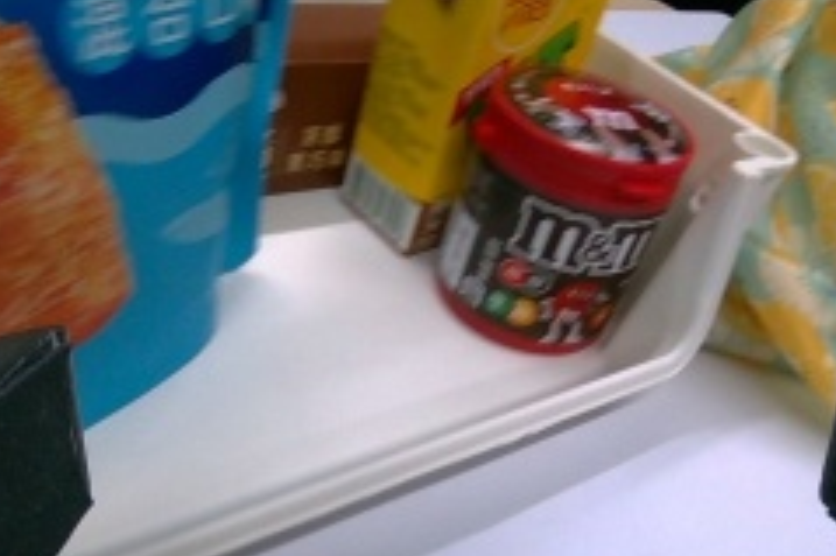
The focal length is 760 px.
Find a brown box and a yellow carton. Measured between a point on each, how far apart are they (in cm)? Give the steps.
Brown box: pixel (337, 29), depth ≈ 28.5 cm
Yellow carton: pixel (494, 5), depth ≈ 22.3 cm
Difference in the image plane ≈ 5.5 cm
Depth difference = 28.5 - 22.3 = 6.2 cm
Total distance = √(difference in the image plane² + depth difference²) = √(5.5² + 6.2²) = 8.3 cm
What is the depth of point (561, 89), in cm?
23.4
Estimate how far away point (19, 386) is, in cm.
7.9
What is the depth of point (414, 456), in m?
0.18
